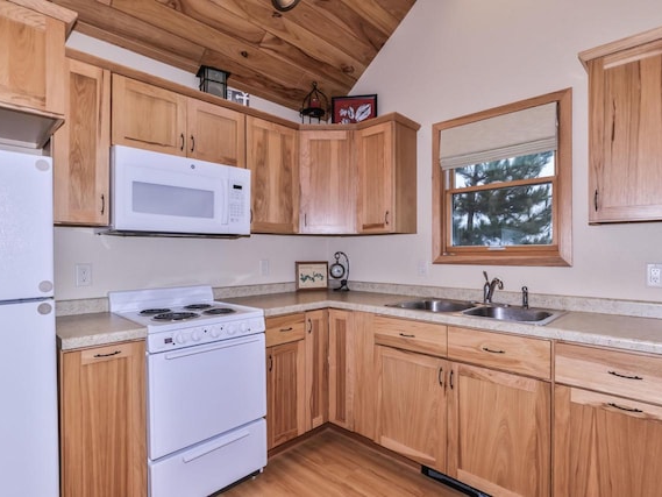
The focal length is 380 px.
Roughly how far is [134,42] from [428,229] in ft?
7.35

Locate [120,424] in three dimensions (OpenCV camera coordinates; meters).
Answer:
(-0.92, 0.77, 1.63)

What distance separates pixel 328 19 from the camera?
264 cm

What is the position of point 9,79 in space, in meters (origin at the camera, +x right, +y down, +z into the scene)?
(-1.22, -0.64, 1.40)

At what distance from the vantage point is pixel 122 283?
2.20m

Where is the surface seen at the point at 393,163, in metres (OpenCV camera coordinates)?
(0.43, -0.58, 2.60)

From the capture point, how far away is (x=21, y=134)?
172 cm

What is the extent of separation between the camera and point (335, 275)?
129 inches

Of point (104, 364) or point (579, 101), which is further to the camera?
point (579, 101)

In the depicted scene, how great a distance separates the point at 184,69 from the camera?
8.19 feet

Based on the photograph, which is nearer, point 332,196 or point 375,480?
point 375,480

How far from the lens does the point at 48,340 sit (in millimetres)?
1363

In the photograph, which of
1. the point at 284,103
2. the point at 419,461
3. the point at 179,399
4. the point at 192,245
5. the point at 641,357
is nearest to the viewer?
the point at 641,357

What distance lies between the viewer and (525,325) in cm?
173

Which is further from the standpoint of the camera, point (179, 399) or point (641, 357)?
point (179, 399)

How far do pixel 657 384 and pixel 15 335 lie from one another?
2310mm

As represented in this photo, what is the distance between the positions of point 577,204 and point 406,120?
3.95 feet

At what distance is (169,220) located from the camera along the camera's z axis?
6.63ft

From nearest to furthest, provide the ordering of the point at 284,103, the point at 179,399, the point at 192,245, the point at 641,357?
the point at 641,357, the point at 179,399, the point at 192,245, the point at 284,103

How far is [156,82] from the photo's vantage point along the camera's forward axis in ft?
6.70

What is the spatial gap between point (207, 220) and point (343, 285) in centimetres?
139

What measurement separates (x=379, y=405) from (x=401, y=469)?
0.37 m

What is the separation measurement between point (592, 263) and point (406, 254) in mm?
1170
